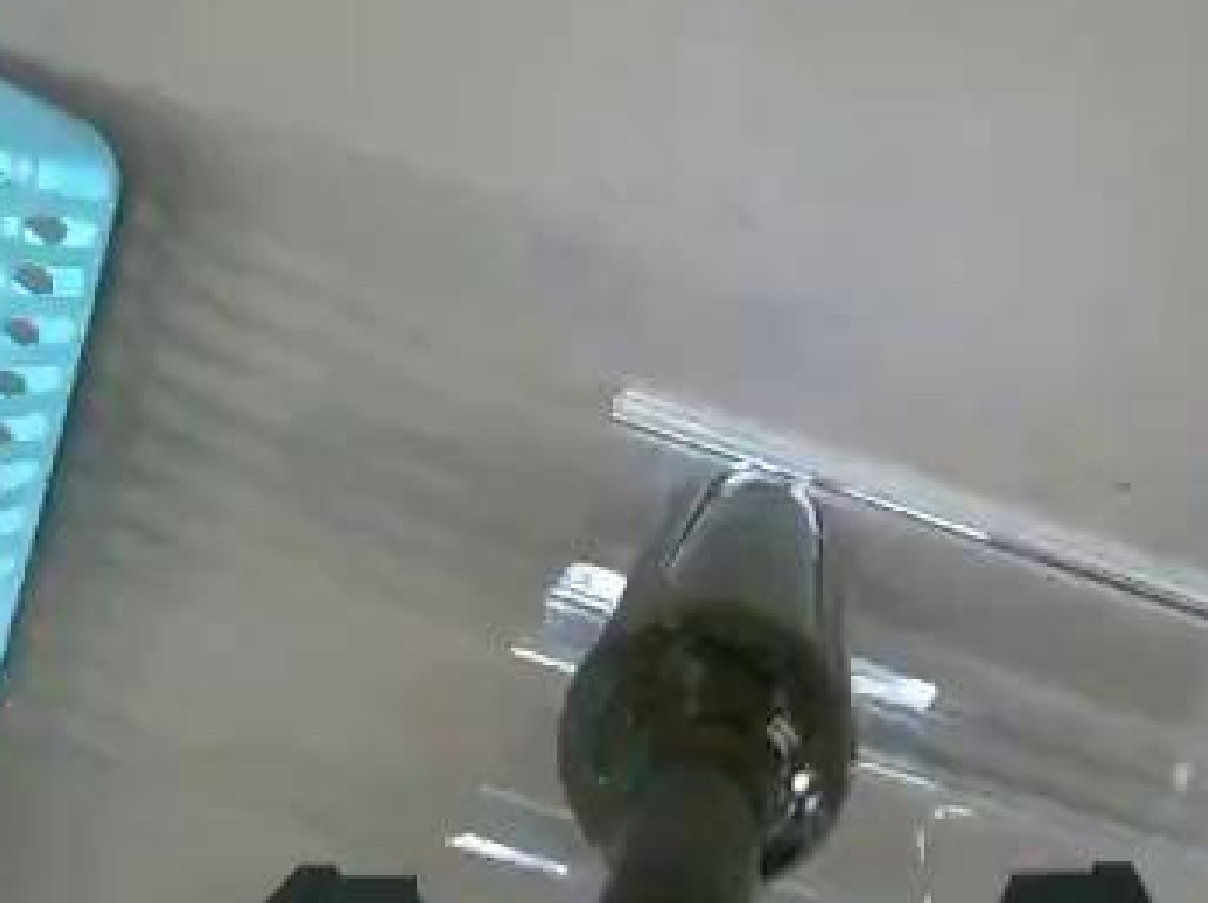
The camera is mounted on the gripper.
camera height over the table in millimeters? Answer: 544 mm.
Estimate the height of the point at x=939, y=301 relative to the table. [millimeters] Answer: 0 mm.
